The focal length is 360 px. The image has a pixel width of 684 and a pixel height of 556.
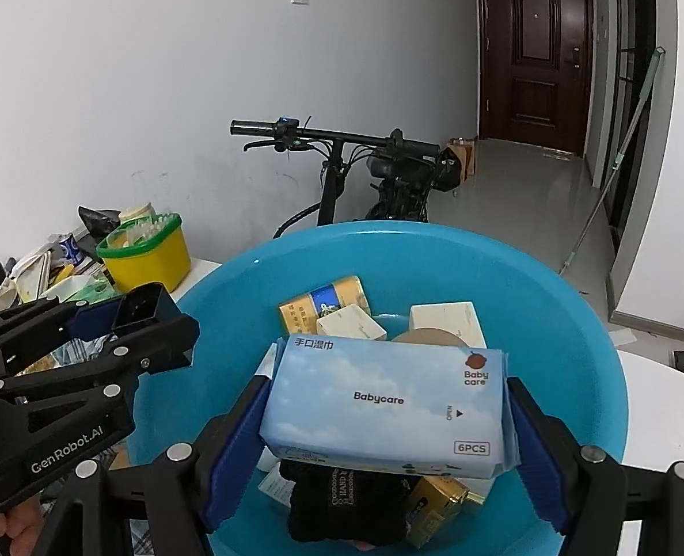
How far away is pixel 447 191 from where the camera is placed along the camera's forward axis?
8.097 feet

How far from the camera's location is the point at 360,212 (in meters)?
1.656

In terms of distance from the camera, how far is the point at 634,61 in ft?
4.193

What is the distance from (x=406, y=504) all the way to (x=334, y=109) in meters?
1.400

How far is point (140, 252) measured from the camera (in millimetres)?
420

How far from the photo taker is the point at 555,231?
6.184ft

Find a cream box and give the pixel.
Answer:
(445, 323)

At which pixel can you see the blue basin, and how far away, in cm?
[603, 364], 17.7 cm

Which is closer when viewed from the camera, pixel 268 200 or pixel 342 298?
pixel 342 298

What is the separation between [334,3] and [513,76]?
2.783 metres

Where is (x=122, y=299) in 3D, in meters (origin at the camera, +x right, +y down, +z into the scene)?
(-0.122, 0.011, 0.168)

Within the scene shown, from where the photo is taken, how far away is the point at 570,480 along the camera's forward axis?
0.188 feet

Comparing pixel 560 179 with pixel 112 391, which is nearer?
pixel 112 391

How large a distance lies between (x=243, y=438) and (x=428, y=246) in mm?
286

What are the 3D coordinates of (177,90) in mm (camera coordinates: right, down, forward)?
(-429, -470, 736)

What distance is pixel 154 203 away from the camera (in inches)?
30.92

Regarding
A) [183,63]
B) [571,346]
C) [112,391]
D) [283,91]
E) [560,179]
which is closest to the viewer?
[112,391]

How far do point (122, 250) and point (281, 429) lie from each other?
1.444 ft

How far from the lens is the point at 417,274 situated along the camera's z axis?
34.6cm
